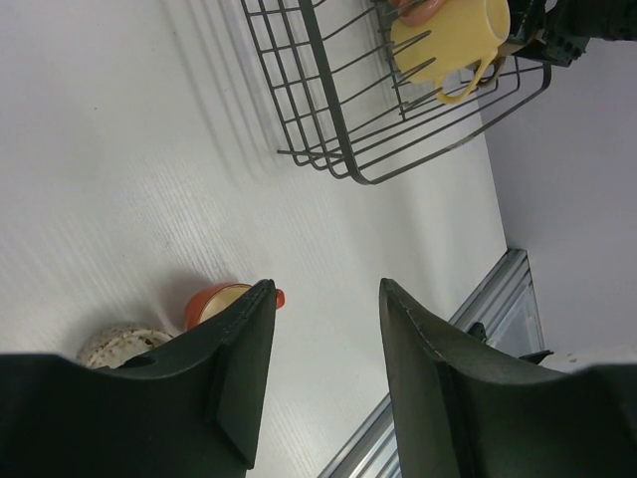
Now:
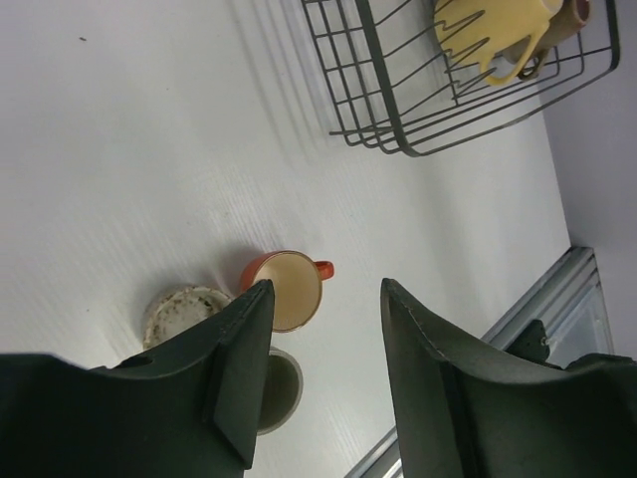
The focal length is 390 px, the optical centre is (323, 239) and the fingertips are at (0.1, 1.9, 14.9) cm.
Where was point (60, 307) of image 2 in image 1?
out of view
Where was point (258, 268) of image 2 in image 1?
[207, 301]
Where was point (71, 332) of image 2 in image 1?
out of view
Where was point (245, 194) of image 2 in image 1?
[187, 220]
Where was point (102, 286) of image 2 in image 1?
[25, 332]
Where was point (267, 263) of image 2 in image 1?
[217, 296]
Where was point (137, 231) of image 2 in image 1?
[64, 268]
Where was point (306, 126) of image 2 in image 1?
[252, 145]
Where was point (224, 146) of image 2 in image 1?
[163, 170]
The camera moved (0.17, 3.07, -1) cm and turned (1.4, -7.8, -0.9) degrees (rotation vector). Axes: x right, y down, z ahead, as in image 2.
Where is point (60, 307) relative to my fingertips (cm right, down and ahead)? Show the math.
In image 1: out of view, so can't triangulate
Estimated depth ≈ 26.7 cm
Right of the camera ≈ -18.3 cm
Down from the camera ≈ 4.7 cm
Offset = (right, down, depth) - fingertips = (-18.3, 4.7, 26.7) - (0.1, 1.9, 14.9) = (-18.4, 2.8, 11.8) cm
Between the fingers? no
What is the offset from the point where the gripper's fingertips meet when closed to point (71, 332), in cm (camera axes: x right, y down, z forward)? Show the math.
In image 1: out of view, so can't triangulate
Estimated depth ≈ 27.2 cm
Right of the camera ≈ -17.8 cm
Down from the camera ≈ 6.5 cm
Offset = (right, down, depth) - fingertips = (-17.8, 6.5, 27.2) - (0.1, 1.9, 14.9) = (-17.9, 4.6, 12.3) cm
Between the fingers? no
